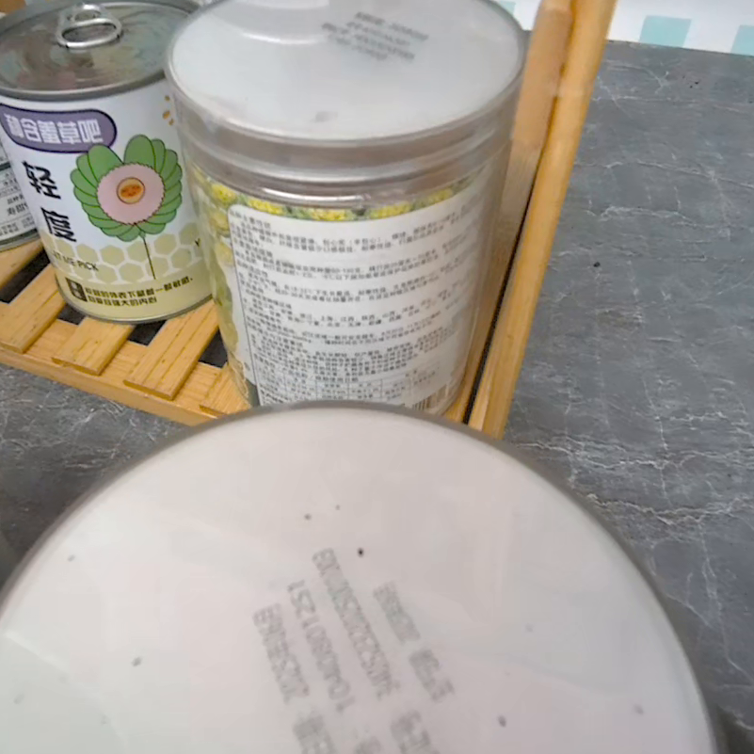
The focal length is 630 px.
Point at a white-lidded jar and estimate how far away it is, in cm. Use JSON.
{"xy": [344, 81], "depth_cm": 14.3}
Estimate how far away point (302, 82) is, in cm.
14.3
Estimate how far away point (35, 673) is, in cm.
6.9
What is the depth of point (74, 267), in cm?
22.8
